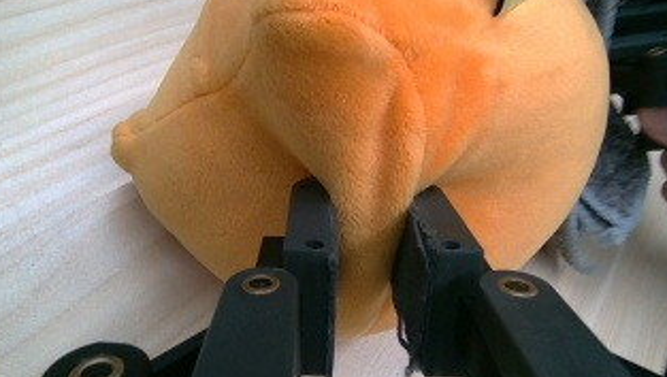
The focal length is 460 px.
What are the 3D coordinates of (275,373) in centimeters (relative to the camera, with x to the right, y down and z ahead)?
(-0.7, 2.2, 5.4)

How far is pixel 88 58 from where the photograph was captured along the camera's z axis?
0.602 ft

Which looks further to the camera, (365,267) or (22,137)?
(22,137)

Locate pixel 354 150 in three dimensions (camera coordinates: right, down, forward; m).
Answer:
(0.004, -0.007, 0.088)

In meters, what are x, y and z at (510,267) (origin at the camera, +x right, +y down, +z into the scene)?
(0.049, 0.022, 0.128)

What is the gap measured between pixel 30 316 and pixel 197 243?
5.3cm

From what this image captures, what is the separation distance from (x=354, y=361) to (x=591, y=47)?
0.118 m

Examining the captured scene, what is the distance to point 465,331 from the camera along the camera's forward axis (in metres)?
0.078

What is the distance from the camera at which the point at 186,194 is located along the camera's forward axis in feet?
0.375

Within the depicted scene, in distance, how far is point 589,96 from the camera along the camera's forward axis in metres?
0.105

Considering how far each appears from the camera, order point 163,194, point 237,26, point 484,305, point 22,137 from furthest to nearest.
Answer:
point 22,137 → point 163,194 → point 237,26 → point 484,305

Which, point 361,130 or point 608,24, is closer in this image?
point 361,130

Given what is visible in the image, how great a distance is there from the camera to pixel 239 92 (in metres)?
0.095

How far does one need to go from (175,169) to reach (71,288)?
57 millimetres

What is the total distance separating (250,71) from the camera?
9.0 cm

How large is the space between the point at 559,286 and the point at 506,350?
182 millimetres

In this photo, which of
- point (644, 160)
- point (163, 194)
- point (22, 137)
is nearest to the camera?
point (163, 194)

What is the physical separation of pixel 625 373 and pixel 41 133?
0.176 m

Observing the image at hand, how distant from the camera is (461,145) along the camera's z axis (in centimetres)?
10.4

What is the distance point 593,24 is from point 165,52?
0.165 m

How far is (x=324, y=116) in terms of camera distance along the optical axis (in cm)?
8.7

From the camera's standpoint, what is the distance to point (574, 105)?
0.102 m

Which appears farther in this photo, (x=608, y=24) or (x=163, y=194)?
(x=608, y=24)
